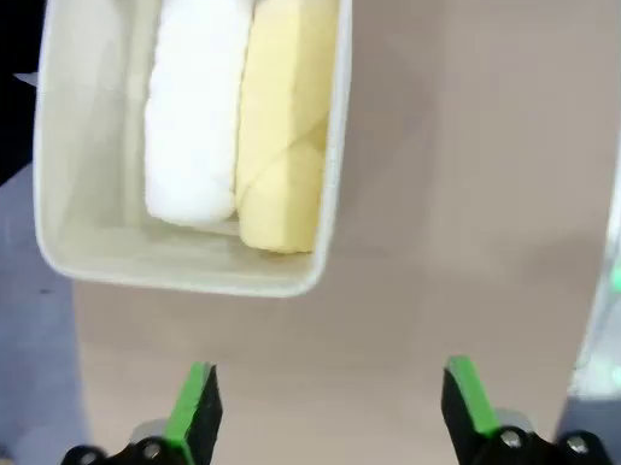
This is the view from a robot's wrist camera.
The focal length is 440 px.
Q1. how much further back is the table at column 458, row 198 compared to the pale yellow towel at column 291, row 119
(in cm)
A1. 8.4 cm

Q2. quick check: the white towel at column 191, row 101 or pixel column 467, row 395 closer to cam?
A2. Pixel column 467, row 395

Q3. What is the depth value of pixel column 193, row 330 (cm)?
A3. 44.4 cm

